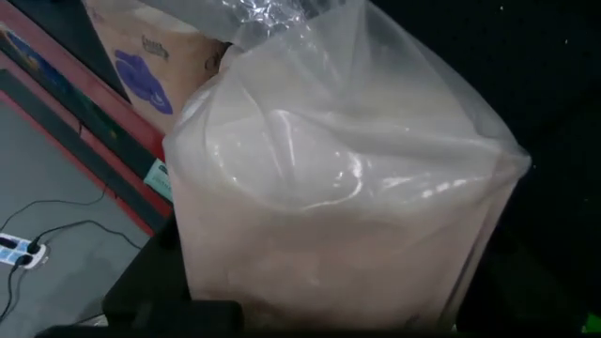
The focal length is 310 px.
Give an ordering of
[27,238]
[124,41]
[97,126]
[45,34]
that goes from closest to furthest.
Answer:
[124,41] < [45,34] < [97,126] < [27,238]

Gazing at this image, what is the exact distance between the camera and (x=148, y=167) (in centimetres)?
80.7

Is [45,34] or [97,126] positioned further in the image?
[97,126]

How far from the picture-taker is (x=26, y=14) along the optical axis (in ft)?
1.71

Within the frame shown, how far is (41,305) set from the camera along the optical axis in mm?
1117

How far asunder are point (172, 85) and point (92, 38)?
26.8cm

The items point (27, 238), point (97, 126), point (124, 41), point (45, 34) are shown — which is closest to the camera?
point (124, 41)

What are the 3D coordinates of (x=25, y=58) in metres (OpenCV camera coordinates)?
(-0.812, -0.337, 0.930)

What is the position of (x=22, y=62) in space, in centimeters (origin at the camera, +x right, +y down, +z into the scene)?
(-83.7, -33.1, 94.5)

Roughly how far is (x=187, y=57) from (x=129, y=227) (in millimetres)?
1174

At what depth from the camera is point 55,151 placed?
4.229 feet

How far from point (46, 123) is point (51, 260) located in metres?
0.53

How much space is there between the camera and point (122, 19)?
0.28 meters

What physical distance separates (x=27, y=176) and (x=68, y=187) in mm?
164

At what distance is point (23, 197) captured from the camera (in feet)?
3.96

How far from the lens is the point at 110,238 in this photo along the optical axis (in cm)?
123.2

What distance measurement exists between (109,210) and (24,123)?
54.5 cm

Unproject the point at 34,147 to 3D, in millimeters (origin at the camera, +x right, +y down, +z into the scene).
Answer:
(-1090, -96, 1286)

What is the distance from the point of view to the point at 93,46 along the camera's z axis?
1.547 ft

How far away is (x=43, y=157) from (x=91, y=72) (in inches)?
42.91

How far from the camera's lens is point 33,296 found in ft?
3.68

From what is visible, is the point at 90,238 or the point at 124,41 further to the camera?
the point at 90,238

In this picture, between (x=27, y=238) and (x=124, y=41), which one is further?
(x=27, y=238)
